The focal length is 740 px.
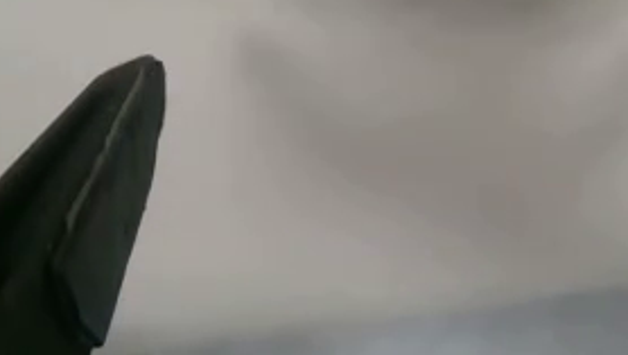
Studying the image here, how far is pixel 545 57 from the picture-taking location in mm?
203

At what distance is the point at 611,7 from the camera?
18.0cm

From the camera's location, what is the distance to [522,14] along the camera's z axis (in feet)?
0.591

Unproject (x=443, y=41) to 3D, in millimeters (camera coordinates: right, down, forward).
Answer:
(35, -36, 192)

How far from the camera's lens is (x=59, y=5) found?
167 millimetres

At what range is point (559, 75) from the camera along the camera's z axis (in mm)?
214

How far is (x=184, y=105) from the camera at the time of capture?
219 millimetres

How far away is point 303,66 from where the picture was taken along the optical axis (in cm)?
20.0

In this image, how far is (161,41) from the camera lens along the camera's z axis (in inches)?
7.25

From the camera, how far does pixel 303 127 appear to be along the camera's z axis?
0.784 ft
